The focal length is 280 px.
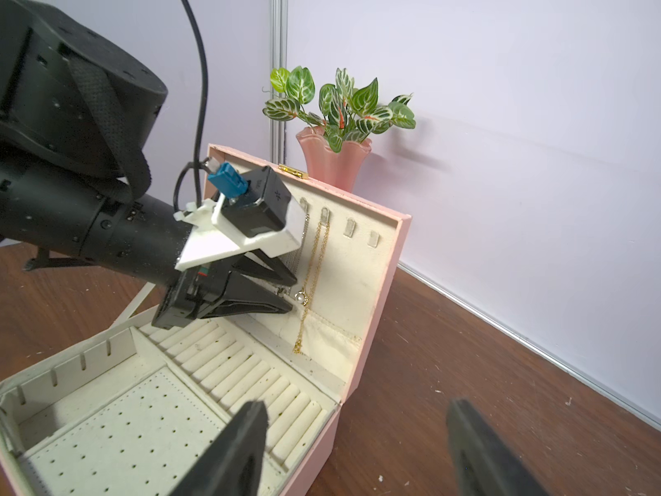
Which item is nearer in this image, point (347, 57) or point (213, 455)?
point (213, 455)

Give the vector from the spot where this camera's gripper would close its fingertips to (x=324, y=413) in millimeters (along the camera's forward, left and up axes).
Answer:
(161, 10, -92)

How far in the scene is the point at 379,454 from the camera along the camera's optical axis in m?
0.312

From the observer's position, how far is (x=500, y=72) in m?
0.404

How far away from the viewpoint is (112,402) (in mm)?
244

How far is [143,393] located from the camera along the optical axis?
0.831 feet

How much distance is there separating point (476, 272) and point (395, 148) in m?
0.276

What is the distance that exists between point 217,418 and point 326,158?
431 mm

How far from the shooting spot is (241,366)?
290 millimetres

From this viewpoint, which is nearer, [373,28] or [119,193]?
[119,193]

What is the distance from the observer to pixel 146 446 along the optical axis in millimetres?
221

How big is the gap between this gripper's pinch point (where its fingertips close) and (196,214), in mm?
167

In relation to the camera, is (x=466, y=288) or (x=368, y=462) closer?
(x=368, y=462)

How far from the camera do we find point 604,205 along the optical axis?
1.173 ft

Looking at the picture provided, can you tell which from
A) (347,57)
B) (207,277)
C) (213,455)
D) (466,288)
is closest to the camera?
(213,455)

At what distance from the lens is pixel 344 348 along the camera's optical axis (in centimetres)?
27.9

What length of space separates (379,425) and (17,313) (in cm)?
51.4

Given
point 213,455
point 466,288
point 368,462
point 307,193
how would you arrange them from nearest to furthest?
point 213,455 → point 307,193 → point 368,462 → point 466,288

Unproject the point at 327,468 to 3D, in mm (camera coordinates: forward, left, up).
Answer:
(295, 2, -218)

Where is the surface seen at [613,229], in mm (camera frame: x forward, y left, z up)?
(356, -383, 23)

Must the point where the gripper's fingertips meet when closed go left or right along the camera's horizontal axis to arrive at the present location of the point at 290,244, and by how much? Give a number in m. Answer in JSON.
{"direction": "left", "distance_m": 0.031}

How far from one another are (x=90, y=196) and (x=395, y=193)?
506 mm

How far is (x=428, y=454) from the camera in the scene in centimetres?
31.9

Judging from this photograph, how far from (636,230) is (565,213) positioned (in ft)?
0.250

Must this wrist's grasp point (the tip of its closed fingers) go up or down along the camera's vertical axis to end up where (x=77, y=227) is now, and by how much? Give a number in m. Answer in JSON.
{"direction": "up", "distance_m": 0.063}

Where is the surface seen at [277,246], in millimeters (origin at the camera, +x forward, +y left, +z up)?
(188, 35, 1)

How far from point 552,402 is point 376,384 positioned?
0.865 ft
